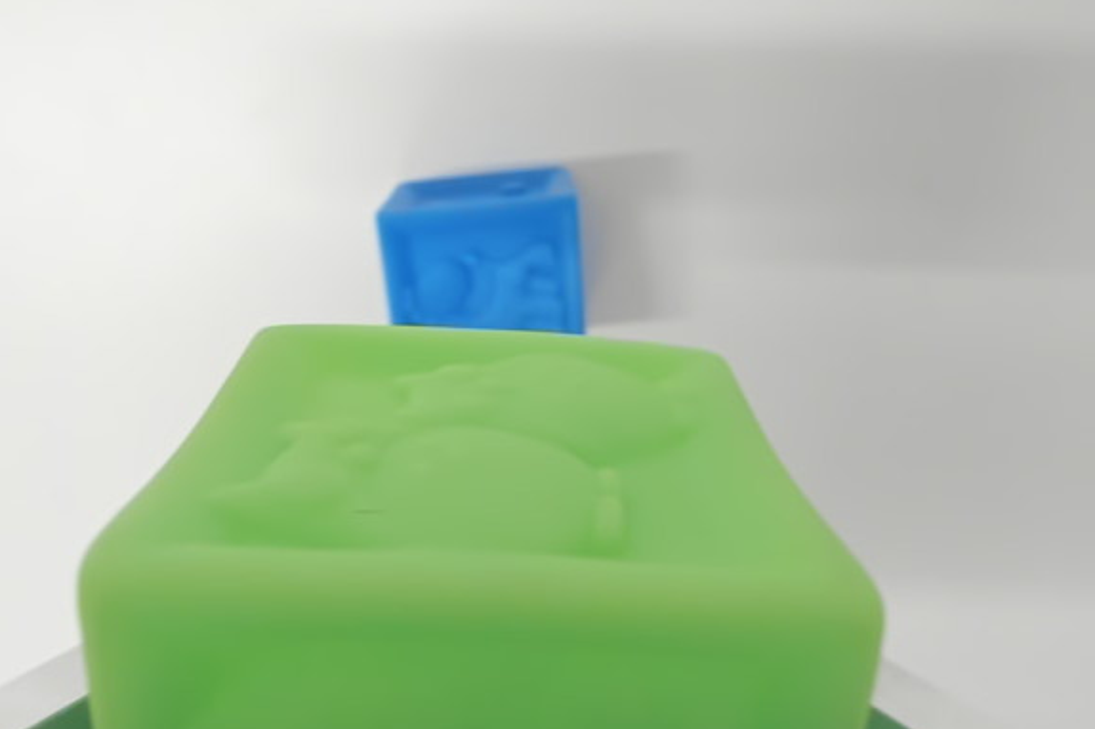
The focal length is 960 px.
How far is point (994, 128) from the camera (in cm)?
29.7
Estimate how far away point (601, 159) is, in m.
0.302
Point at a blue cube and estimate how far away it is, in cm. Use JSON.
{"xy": [481, 254], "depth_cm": 26.2}
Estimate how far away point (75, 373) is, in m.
0.324
